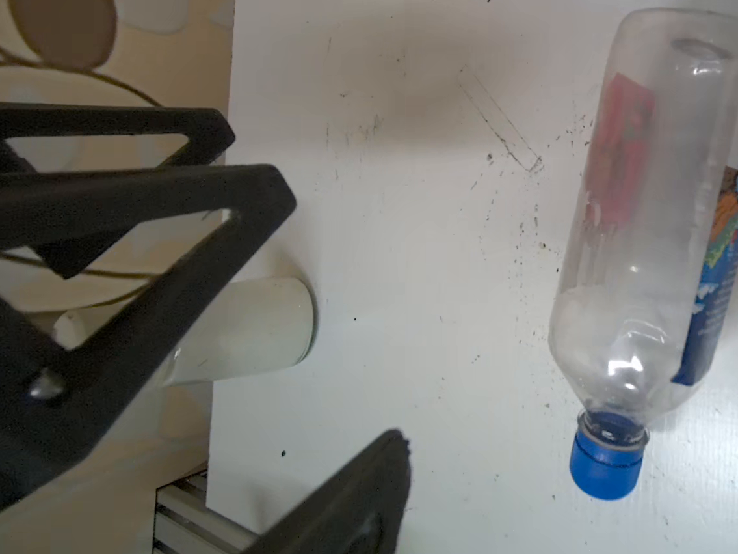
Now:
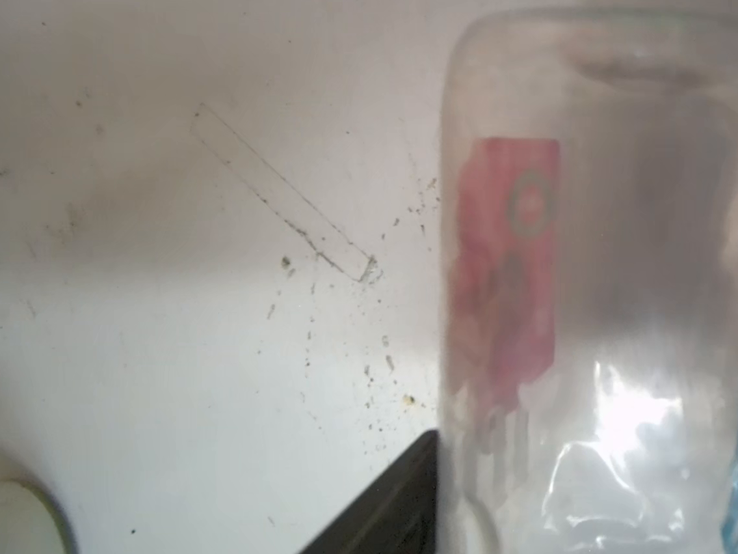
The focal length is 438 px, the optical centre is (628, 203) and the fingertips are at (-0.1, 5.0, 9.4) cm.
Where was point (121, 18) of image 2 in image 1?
[435, 17]
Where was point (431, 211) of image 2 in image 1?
[579, 132]
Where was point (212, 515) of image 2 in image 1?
[405, 312]
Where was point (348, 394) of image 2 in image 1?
[507, 239]
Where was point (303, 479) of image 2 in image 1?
[467, 293]
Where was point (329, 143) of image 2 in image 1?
[530, 91]
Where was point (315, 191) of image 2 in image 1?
[515, 117]
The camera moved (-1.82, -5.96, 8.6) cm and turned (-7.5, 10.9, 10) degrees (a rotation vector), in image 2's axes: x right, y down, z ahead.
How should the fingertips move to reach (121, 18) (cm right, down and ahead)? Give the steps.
In image 1: (435, 17)
Lens distortion: small
Corrected for the turn = (435, 17) rotated by (7.5, -10.9, -10) degrees = (264, -31)
Shift in x = 264 - 121 = 143 px
Pixels from centre = 264 - 628 = -364 px
Depth = (focal length * move right - pixels from centre * move ahead) / shift = (438 * (-1.82) - (-364) * 8.6) / 143 = (-797.16 - (-3130.4)) / 143 = 2333.24 / 143 = 16.3 cm
Right of the camera ≈ -18.9 cm
Down from the camera ≈ -6.4 cm
Offset = (right, down, depth) - fingertips = (-18.9, -6.4, 16.3) - (-0.1, 5.0, 9.4) = (-18.8, -11.4, 6.9) cm
Would the fingertips close on that exact spot? no
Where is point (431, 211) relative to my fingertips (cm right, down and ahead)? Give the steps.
In image 1: (579, 132)
Lens distortion: small
Corrected for the turn = (579, 132) rotated by (7.5, -10.9, -10) degrees = (471, 85)
Shift in y = 85 - 211 = -126 px
Pixels from centre = 85 - 203 = -118 px
Depth = (focal length * move down - pixels from centre * move ahead) / shift = (438 * (-5.96) - (-118) * 8.6) / (-126) = (-2610.48 - (-1014.8)) / (-126) = -1595.68 / (-126) = 12.7 cm
Right of the camera = (x - centre x) * depth / focal length = (431 - 628) * 12.7 / 438 = -5.7 cm
Down from the camera = (y - centre y) * depth / focal length = (211 - 203) * 12.7 / 438 = 0.2 cm
Offset = (right, down, depth) - fingertips = (-5.7, 0.2, 12.7) - (-0.1, 5.0, 9.4) = (-5.6, -4.8, 3.3) cm
Would the fingertips close on that exact spot? no
